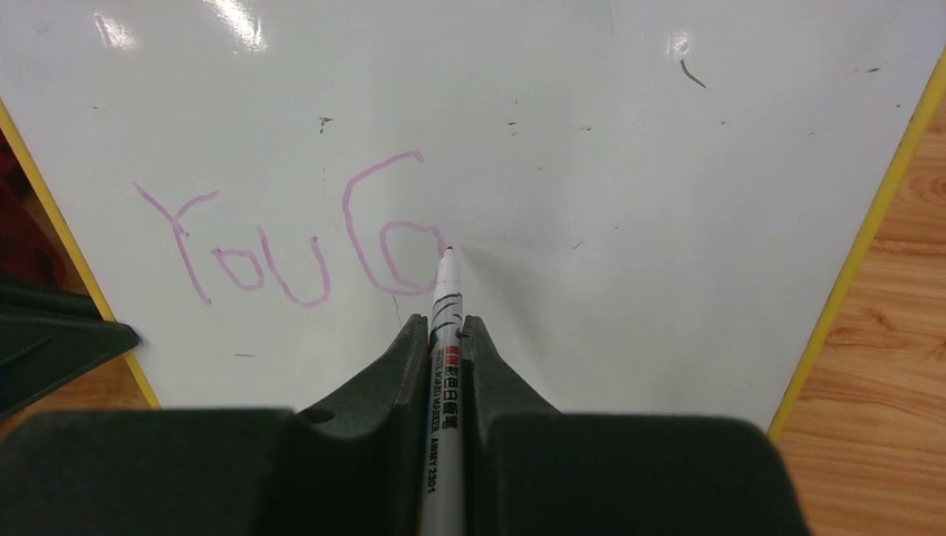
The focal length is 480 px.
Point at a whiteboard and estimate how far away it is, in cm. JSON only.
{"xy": [277, 144], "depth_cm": 19.1}
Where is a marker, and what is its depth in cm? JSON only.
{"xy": [442, 494], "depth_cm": 8.1}
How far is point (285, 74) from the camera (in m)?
0.177
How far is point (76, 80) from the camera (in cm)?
18.4
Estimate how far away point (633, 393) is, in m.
0.237
